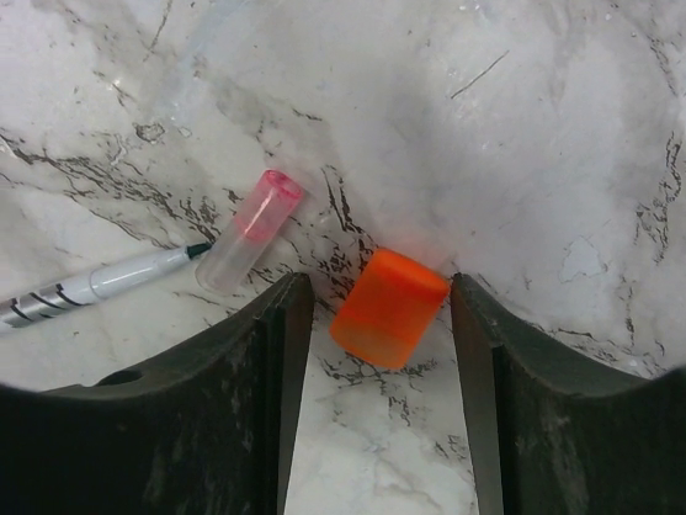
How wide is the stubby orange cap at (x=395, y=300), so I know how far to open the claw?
around 1.0 inches
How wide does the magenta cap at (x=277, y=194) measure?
around 0.5 inches
